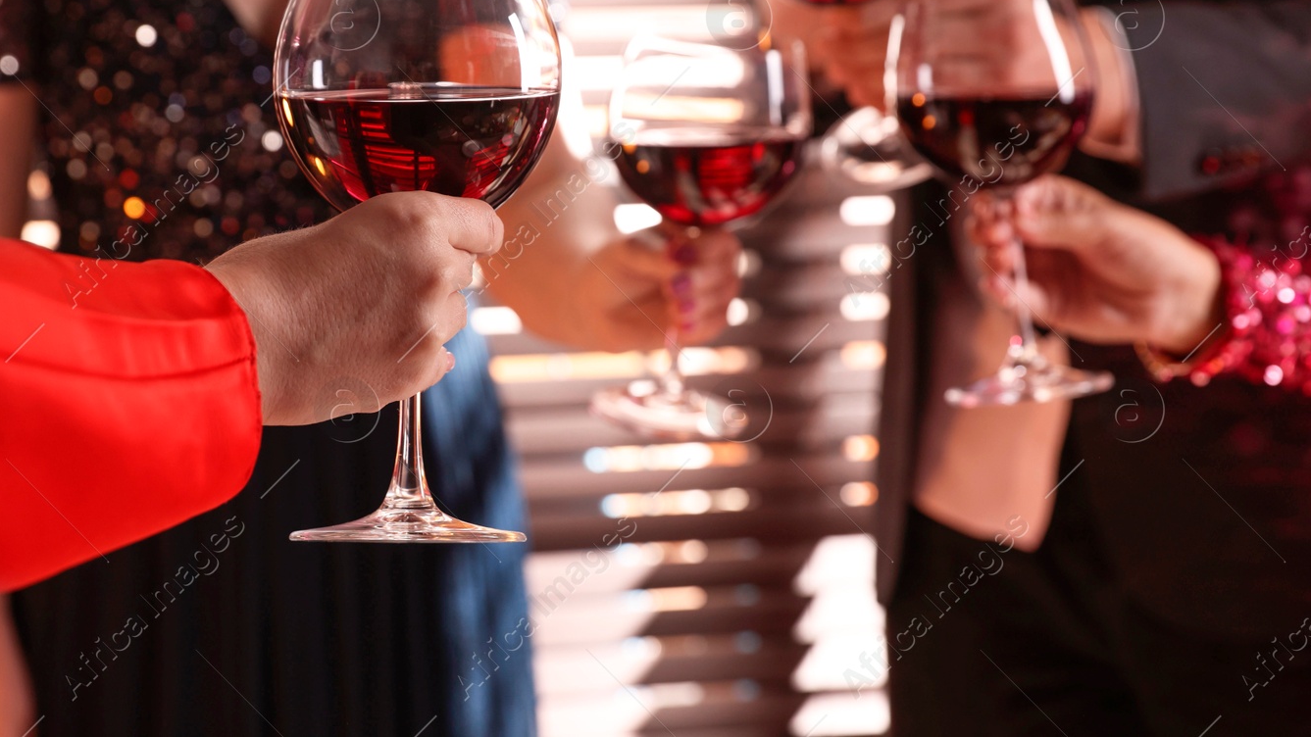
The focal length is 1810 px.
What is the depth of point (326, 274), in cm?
61.6
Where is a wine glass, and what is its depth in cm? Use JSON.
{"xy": [417, 114], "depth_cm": 65.2}
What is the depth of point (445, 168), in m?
0.67
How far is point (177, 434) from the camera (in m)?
0.58
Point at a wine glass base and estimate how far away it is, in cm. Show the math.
Location: (407, 529)
Edges: (288, 535), (527, 535)
Size in the image = 527 − 288 = 239 px
Physical size ≈ 8.6 cm
Distance = focal length × physical size / size in the image = 1810 × 8.6 / 239 = 65.1 cm
